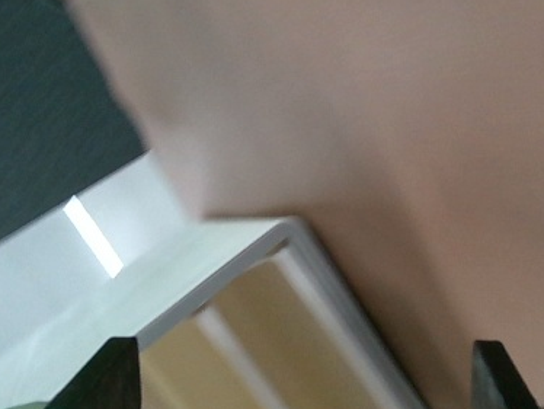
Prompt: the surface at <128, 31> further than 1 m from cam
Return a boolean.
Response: false

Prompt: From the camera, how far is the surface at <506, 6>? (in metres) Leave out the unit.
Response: 0.144

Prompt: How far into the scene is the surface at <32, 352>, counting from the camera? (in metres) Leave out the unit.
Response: 0.564

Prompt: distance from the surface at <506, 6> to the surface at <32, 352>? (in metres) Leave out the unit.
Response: 0.541

